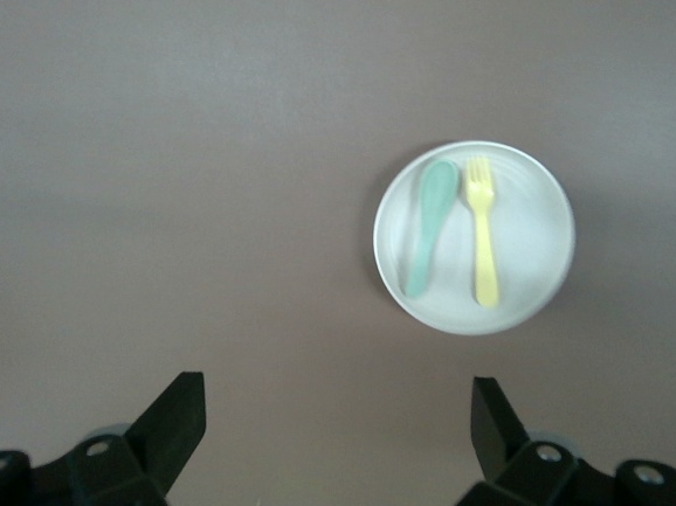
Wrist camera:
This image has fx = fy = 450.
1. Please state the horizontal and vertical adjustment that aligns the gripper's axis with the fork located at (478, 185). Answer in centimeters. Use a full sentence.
To center the fork located at (478, 185) on the tool axis, the gripper moves 12.3 centimeters to the right and 8.2 centimeters up.
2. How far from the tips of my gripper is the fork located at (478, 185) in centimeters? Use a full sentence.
The distance from the fingertips to the fork is 33.7 centimeters.
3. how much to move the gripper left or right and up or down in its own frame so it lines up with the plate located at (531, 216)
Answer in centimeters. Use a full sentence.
The sideways and vertical offset from the gripper's axis to the plate located at (531, 216) is 18.1 centimeters to the right and 4.9 centimeters up.
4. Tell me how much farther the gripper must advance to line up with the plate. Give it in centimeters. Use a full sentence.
In the gripper's forward direction, the gap from the tips to the plate measures 31.4 centimeters.
